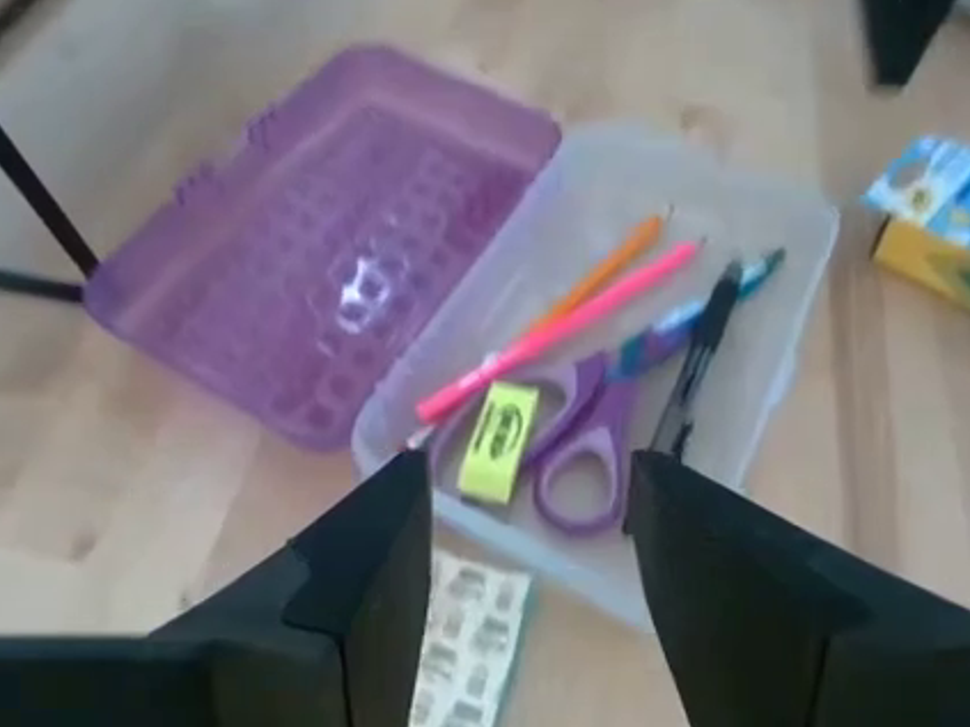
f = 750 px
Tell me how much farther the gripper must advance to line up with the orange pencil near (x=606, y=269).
roughly 9.6 in
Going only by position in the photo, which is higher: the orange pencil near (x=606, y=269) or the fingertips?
the orange pencil near (x=606, y=269)
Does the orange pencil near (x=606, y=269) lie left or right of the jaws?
right
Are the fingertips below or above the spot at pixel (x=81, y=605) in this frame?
above
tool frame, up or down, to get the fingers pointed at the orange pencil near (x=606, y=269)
down
